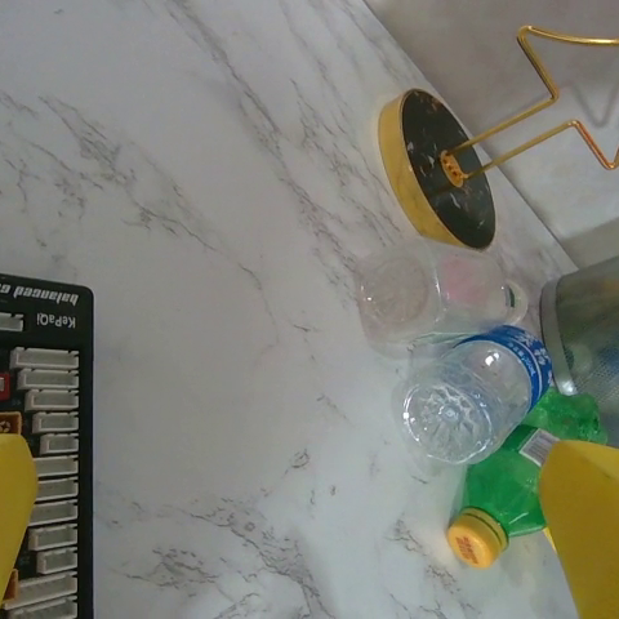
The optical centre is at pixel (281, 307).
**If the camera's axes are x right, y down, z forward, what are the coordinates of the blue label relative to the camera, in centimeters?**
(15.7, 2.1, 34.1)

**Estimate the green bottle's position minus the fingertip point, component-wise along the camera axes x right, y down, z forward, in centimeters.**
(13.3, 9.5, 21.4)

